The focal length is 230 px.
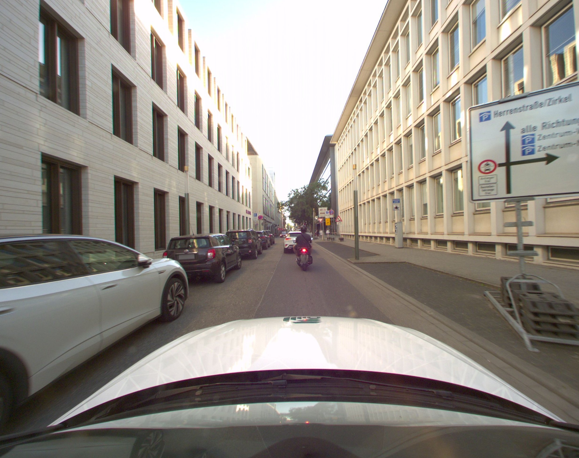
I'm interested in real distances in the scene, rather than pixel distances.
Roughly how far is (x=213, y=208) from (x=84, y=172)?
1200 cm

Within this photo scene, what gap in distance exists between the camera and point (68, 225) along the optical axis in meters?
7.63

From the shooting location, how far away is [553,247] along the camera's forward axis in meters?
6.39

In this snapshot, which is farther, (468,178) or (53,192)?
(53,192)

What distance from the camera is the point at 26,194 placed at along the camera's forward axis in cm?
597

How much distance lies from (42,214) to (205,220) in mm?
11301

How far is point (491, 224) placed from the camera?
805 cm

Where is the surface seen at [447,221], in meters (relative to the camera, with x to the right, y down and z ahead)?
(7.46, -0.35, 10.49)

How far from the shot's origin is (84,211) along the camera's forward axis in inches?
302

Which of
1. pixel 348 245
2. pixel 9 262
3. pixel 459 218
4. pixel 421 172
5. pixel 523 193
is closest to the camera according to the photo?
pixel 9 262

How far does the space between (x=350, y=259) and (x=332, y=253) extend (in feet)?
12.3

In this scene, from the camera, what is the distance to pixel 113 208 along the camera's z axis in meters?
8.72

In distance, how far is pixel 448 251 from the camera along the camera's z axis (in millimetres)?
10559

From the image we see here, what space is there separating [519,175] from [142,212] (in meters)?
12.1

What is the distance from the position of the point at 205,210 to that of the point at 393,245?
45.9ft

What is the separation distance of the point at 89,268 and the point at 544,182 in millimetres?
6314

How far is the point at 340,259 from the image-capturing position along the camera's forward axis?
12.0 metres

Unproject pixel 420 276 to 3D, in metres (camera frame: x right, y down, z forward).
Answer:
(4.01, 1.43, 6.85)

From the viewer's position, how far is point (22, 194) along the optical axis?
19.2ft

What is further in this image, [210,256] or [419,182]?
[419,182]

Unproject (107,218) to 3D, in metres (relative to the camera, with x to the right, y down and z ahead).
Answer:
(-6.40, -0.37, 8.39)

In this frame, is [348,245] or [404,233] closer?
[404,233]

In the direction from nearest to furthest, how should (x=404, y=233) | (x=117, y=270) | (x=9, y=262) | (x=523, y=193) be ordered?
(x=9, y=262) < (x=117, y=270) < (x=523, y=193) < (x=404, y=233)
